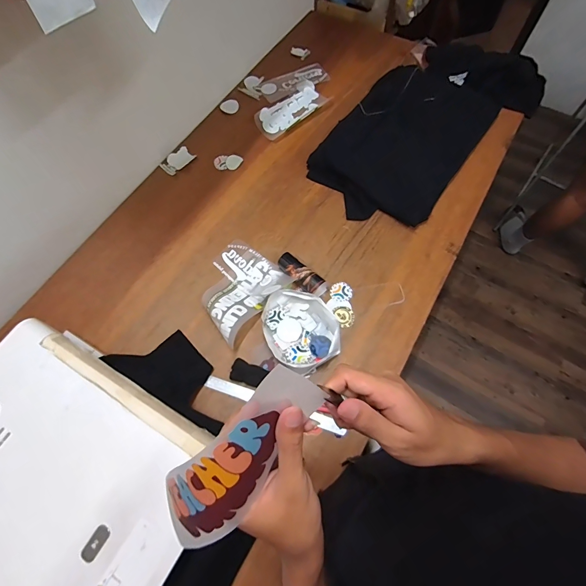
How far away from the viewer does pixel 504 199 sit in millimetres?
1880

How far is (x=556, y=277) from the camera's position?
1.724 m

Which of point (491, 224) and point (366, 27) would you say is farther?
point (491, 224)

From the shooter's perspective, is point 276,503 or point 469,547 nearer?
point 276,503

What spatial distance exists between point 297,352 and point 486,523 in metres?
0.519

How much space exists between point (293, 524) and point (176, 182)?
98.5 cm

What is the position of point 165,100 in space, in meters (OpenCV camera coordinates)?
(-0.384, -0.580, 1.006)

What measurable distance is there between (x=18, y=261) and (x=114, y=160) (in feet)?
1.242

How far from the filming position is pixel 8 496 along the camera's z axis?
21.43 inches

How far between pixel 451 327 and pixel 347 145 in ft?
3.508

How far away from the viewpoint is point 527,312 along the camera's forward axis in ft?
5.411

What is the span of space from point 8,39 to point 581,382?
232.0cm

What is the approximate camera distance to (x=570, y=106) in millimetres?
2111

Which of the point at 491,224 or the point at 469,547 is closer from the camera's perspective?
the point at 469,547

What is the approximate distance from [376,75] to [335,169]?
43.4cm

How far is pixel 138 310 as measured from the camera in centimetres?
84.4

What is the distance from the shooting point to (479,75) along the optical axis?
43.18 inches

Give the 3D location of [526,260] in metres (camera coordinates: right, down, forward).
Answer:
(1.201, -0.167, 1.718)

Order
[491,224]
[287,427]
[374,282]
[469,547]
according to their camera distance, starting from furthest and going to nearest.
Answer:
[491,224]
[374,282]
[469,547]
[287,427]

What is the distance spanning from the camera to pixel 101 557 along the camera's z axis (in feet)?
1.645

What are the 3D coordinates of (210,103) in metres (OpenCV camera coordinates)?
(-0.278, -0.642, 1.129)

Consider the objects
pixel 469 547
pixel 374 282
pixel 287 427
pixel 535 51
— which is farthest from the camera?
pixel 535 51

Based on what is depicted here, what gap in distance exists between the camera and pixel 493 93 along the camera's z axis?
109.4 cm
